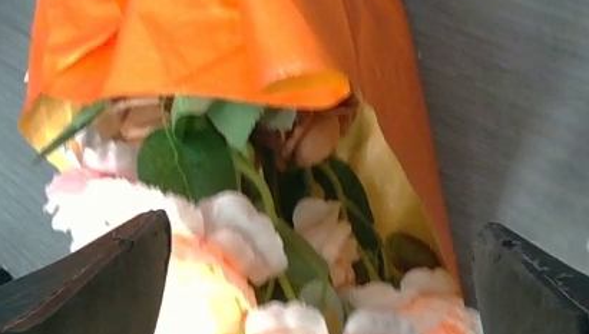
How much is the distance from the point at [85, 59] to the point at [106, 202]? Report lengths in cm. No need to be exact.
6 centimeters
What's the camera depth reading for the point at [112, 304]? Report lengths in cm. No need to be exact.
11 centimeters
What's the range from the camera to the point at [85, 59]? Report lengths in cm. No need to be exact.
27 centimeters
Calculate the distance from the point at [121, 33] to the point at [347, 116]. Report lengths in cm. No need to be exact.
9 centimeters
